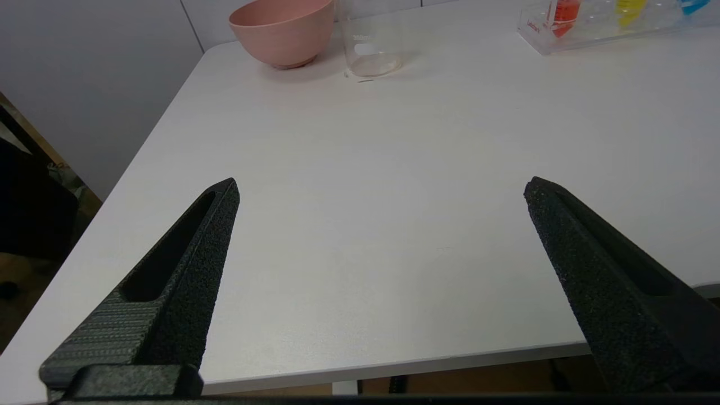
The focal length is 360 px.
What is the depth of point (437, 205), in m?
0.291
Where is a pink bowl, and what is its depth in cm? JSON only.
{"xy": [281, 27], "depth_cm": 44.7}
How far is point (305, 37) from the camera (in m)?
0.468
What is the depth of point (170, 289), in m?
0.075
